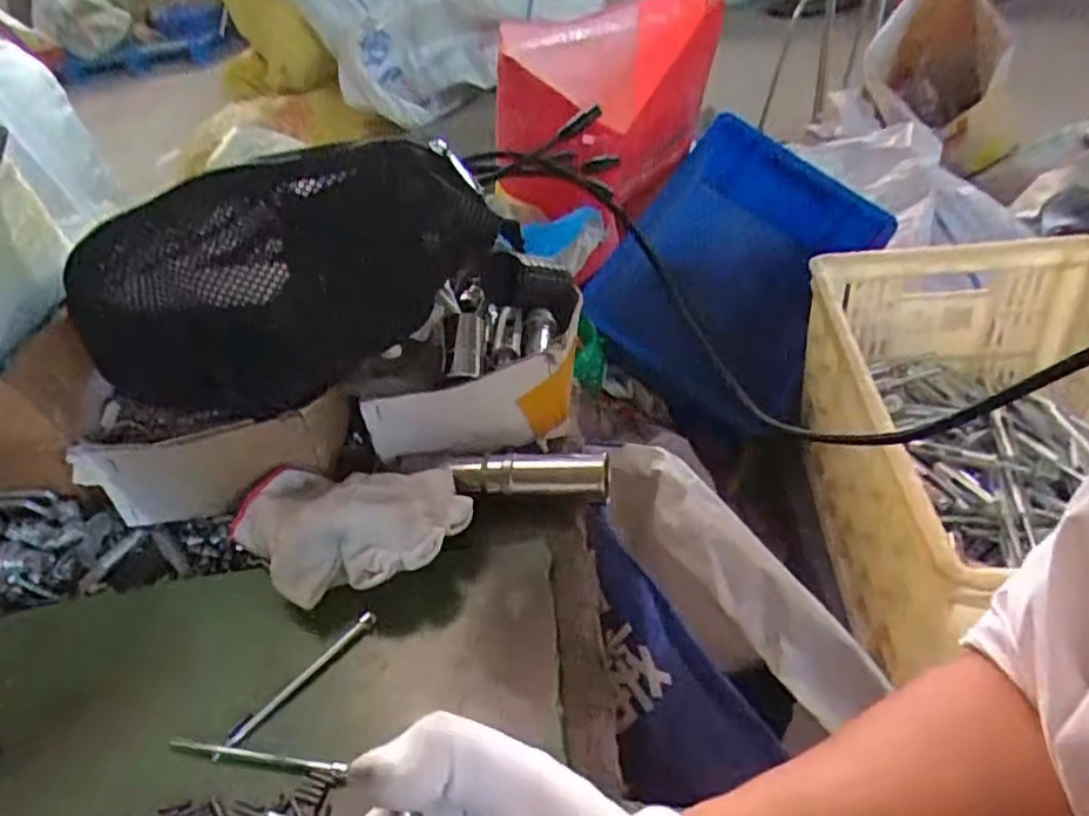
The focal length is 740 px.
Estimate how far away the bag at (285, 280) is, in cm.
45.1
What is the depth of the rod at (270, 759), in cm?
32.1
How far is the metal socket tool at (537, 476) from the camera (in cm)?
41.8
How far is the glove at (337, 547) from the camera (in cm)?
39.1
